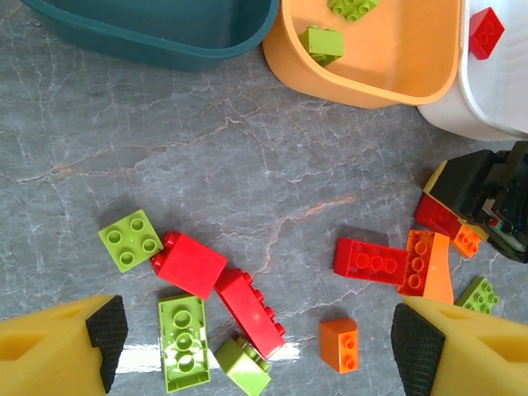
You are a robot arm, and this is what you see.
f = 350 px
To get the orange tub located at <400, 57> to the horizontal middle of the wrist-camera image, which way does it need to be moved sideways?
left
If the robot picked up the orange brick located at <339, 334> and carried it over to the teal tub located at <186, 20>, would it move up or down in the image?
up
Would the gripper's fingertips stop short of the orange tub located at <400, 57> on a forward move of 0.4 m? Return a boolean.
false
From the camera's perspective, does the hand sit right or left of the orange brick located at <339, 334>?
left
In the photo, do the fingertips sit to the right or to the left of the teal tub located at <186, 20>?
right
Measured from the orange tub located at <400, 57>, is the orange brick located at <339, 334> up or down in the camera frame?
down
